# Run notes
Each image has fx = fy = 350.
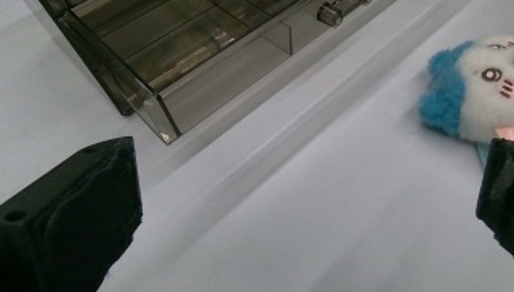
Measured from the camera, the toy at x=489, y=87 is 150 mm away.
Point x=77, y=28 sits 175 mm from the camera.
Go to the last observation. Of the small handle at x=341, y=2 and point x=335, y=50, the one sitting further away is point x=335, y=50.
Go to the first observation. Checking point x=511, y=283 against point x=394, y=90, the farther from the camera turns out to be point x=394, y=90.
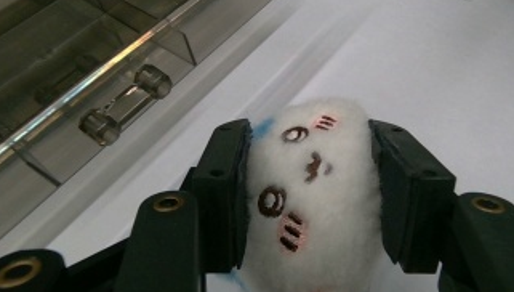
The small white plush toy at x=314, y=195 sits 80 mm from the camera.
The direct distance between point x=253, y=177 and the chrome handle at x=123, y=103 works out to 67 mm.
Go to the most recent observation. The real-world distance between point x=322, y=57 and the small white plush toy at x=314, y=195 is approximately 129 mm.
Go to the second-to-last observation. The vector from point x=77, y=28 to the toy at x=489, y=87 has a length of 197 mm.
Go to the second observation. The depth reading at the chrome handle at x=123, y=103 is 129 mm.
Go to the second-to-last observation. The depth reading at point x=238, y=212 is 172 mm.
